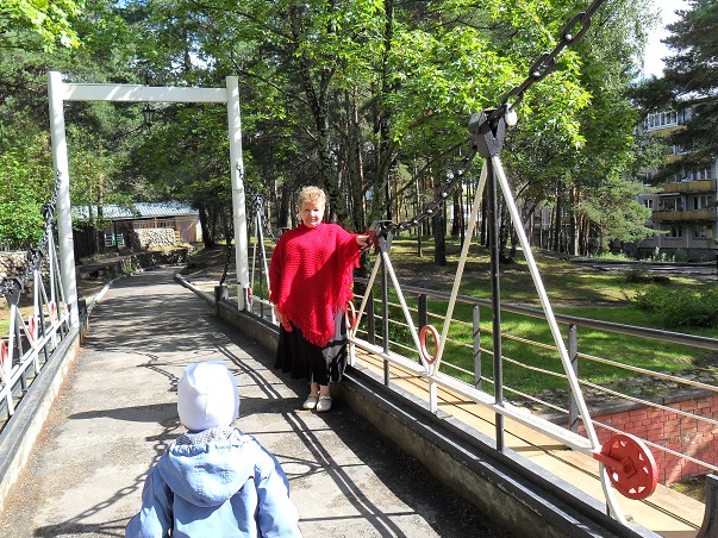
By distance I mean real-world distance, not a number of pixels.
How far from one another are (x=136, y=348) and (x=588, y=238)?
136 ft

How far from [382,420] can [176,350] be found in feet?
15.8

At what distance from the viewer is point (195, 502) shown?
1.93 m

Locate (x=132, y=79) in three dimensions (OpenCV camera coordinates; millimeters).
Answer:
(-9557, -8021, 26888)

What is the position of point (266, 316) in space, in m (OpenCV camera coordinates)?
(-1.31, 0.66, 9.04)

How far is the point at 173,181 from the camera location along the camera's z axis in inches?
1107

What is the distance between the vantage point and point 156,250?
44.5 m

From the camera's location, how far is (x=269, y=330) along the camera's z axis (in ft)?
25.2

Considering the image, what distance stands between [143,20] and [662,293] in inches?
662

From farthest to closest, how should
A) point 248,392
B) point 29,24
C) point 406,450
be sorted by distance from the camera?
point 29,24, point 248,392, point 406,450

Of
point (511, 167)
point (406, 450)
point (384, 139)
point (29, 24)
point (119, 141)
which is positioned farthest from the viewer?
point (119, 141)

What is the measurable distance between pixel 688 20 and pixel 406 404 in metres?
21.8

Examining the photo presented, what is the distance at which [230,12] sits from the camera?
11.1 meters

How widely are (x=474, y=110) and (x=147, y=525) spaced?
25.0ft

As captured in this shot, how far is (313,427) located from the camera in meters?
4.73

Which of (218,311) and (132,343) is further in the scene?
(218,311)

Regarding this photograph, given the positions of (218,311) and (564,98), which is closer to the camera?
(564,98)

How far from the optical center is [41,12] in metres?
7.83

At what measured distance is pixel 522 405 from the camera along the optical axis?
852cm

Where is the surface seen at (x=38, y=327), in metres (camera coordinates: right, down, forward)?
(-3.41, 0.63, 6.77)

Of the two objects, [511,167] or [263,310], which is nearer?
[263,310]

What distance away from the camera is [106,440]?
4.73 meters

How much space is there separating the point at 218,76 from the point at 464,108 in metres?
6.22
